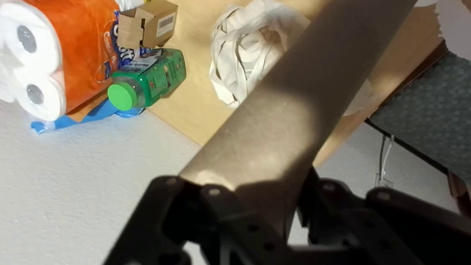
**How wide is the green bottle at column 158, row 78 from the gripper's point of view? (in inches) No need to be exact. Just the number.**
4

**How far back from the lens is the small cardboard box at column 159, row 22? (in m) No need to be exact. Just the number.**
0.69

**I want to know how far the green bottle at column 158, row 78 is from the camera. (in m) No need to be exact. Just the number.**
0.70

